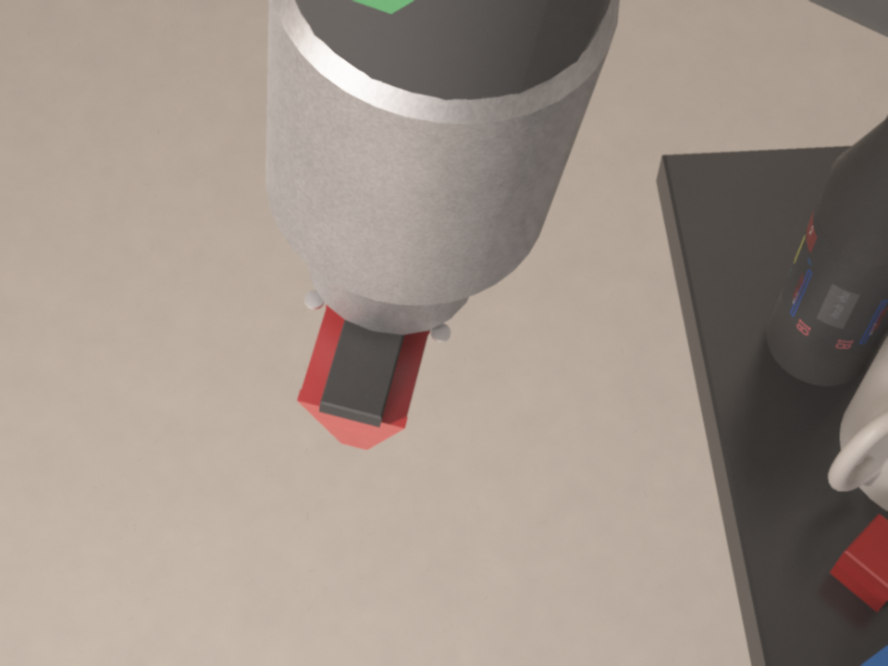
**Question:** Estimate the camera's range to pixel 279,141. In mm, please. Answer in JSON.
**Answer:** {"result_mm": 265}

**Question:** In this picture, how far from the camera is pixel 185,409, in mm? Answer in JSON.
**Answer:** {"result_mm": 1746}

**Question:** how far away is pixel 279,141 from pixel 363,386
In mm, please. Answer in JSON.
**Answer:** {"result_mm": 75}

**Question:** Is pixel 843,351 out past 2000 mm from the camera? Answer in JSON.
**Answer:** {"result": false}

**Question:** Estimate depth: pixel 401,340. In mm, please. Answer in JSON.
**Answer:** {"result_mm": 324}

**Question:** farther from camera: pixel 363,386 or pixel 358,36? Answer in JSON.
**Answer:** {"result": "pixel 363,386"}

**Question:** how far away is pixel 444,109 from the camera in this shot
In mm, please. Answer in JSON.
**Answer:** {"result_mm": 228}

